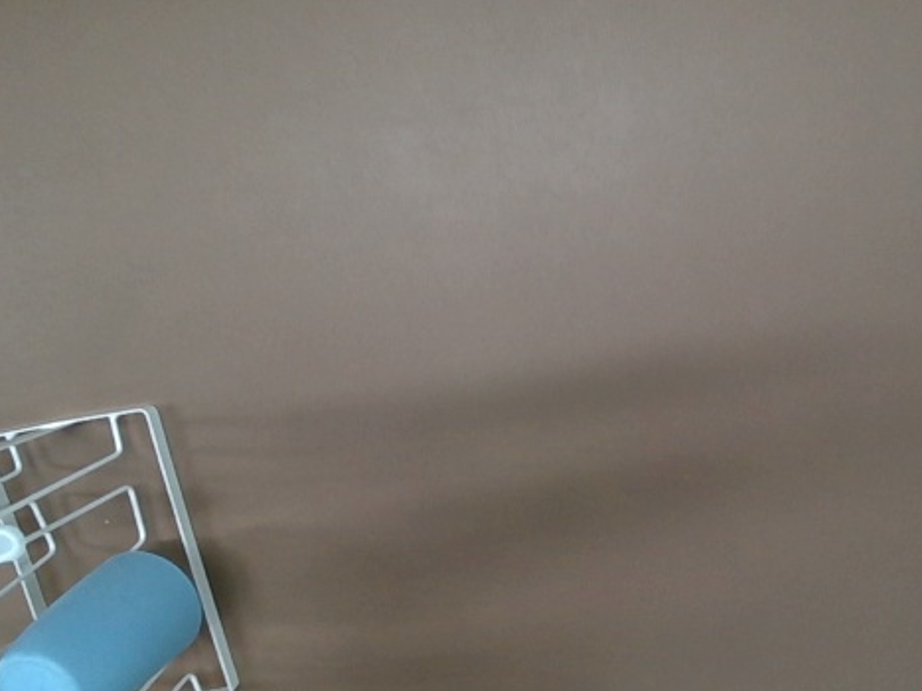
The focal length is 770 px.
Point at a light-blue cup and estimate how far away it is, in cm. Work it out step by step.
Location: (129, 616)
Opposite edges: (56, 600), (133, 690)
Apparent span = √((133 − 56)² + (690 − 600)²) = 118 px
Real span ≈ 7.0 cm
Depth = focal length × real span / apparent span = 770 × 7.0 / 118 = 45.7 cm
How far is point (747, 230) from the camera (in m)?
0.502
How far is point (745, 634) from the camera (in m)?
0.569
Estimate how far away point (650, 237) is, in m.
0.505
